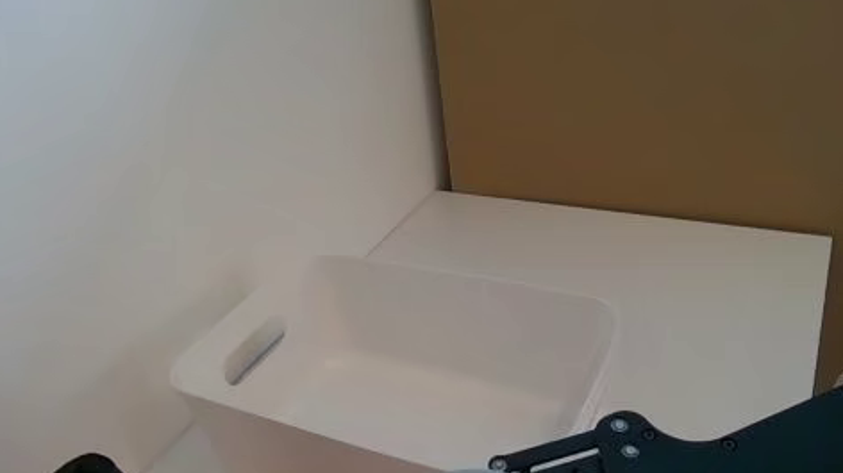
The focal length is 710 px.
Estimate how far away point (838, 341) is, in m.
0.83
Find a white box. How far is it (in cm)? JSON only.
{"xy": [358, 379], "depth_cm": 65.6}
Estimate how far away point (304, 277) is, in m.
0.63
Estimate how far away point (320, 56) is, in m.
0.72
